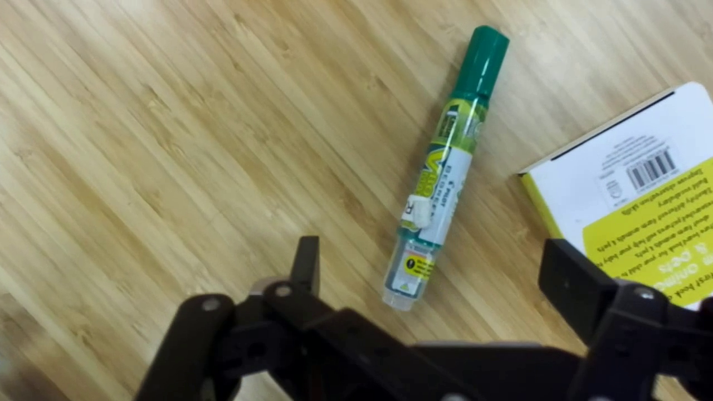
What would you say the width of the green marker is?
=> 1.9 centimetres
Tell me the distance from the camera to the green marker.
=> 17.9 centimetres
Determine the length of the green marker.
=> 13.2 centimetres
